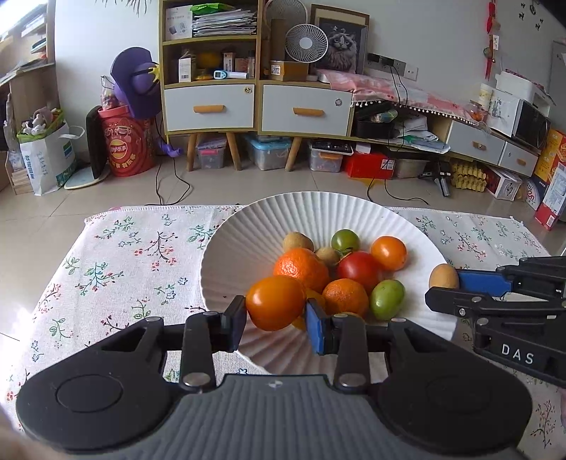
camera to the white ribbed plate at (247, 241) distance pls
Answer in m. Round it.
0.23 m
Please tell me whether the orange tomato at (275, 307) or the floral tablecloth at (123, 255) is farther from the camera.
the floral tablecloth
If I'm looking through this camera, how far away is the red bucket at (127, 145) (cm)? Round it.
99 cm
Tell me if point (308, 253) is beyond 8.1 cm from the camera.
yes
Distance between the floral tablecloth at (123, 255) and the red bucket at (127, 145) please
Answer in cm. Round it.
100 cm
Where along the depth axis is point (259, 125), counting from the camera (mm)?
976 mm
